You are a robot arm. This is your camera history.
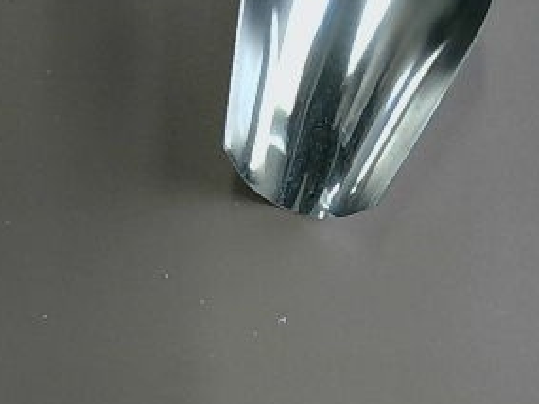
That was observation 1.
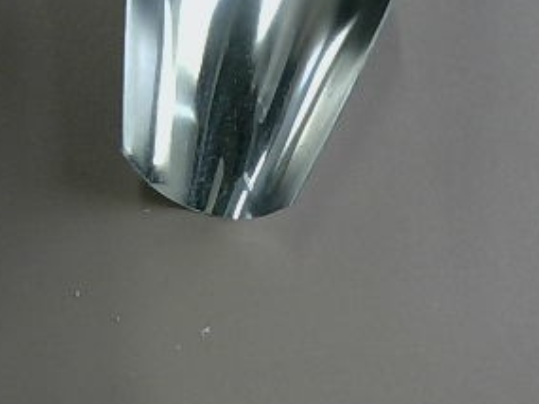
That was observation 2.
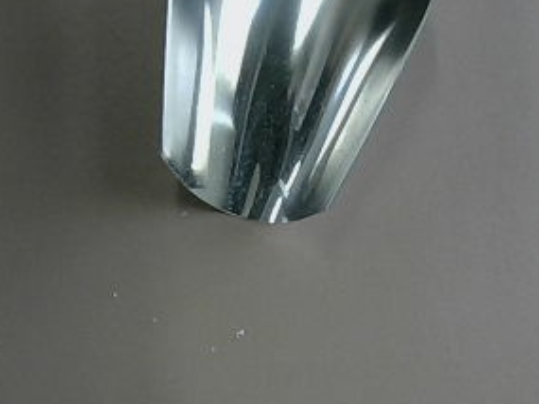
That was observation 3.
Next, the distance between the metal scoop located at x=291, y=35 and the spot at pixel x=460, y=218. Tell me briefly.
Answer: Around 0.099 metres, point to point.
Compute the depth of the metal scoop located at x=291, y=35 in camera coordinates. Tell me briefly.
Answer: 0.338 metres or so.
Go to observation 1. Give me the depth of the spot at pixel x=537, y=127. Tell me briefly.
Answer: The depth is 0.374 metres.
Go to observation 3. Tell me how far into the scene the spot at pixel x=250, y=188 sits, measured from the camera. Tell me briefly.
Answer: Approximately 0.344 metres.
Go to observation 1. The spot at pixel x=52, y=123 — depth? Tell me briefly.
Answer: Around 0.386 metres.
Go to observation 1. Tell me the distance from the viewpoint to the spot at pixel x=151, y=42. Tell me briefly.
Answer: Somewhere near 0.388 metres.
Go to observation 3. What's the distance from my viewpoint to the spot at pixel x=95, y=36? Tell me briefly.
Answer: I'd estimate 0.366 metres.
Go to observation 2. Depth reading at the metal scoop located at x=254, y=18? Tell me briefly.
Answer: 0.335 metres from the camera.
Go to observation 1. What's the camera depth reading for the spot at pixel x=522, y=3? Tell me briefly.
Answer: Maybe 0.381 metres.
